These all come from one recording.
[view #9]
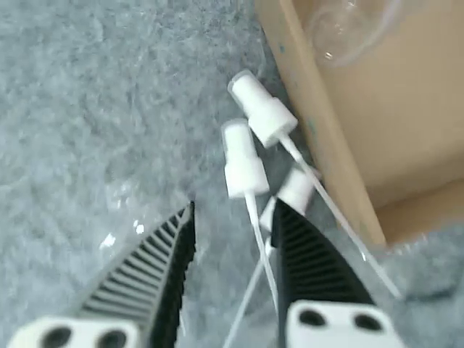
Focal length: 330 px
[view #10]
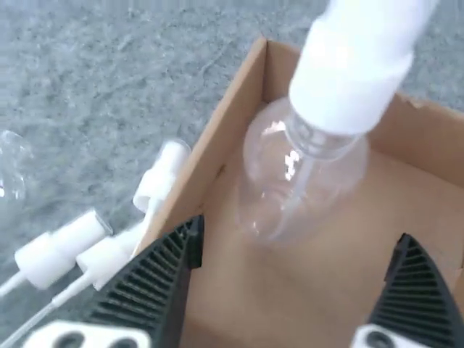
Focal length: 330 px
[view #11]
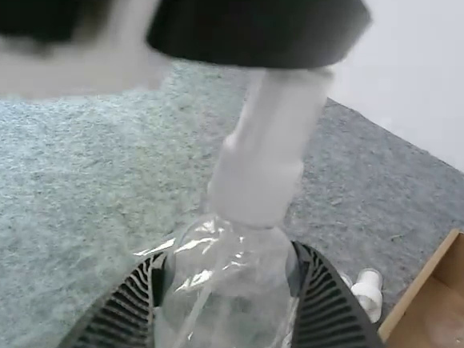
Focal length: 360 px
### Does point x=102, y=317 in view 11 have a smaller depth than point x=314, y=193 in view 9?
Yes

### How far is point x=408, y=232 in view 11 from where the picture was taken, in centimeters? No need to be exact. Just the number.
34

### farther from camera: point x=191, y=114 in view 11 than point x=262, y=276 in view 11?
Yes

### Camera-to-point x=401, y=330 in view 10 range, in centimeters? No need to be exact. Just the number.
8

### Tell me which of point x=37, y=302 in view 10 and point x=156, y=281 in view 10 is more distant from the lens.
point x=37, y=302 in view 10

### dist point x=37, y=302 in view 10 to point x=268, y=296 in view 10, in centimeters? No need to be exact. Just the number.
13

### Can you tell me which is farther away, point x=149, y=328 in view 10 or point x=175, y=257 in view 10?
point x=175, y=257 in view 10

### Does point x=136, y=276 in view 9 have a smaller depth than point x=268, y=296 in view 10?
Yes

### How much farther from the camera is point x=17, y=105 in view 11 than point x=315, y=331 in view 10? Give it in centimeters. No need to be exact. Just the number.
19

